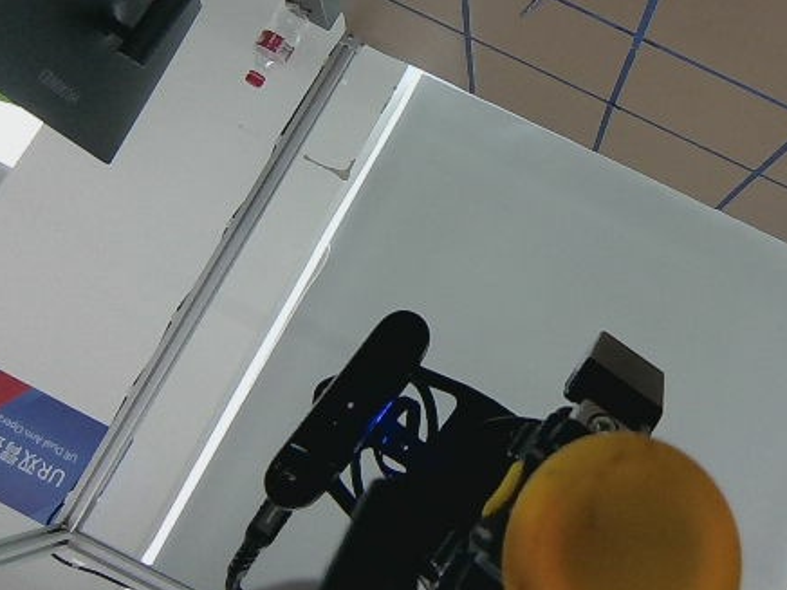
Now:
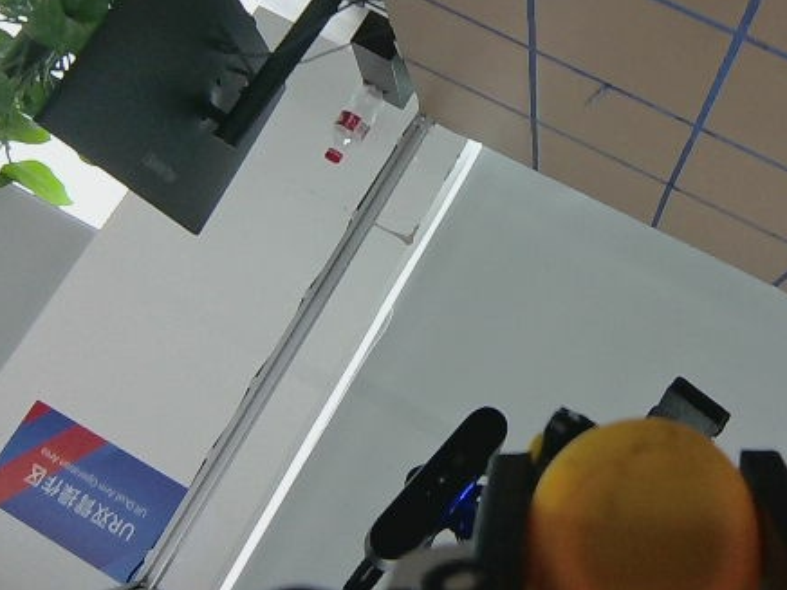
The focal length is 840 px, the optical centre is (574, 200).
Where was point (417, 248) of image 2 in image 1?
[354, 183]
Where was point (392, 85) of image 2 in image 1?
[317, 3]
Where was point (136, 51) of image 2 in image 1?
out of view
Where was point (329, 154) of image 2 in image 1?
[250, 77]
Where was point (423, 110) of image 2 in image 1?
[350, 30]
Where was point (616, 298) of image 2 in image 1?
[560, 230]
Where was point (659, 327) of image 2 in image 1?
[604, 258]
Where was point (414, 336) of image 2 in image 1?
[353, 273]
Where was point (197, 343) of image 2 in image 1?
[124, 285]
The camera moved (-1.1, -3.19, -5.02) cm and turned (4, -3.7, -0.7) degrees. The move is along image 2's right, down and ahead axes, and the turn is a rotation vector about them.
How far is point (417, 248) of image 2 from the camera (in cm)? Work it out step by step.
Match in image 1: (354, 183)
Lens distortion: small
With the camera's turn undone = (354, 183) rotated by (-4, 3.7, 0.7) degrees = (411, 239)
Parallax in y = 239 - 248 = -9 px, too small to triangulate
Depth ~ 264.7 cm
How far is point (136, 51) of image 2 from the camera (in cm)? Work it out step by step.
Match in image 1: out of view, so can't triangulate
Depth ~ 110.1 cm
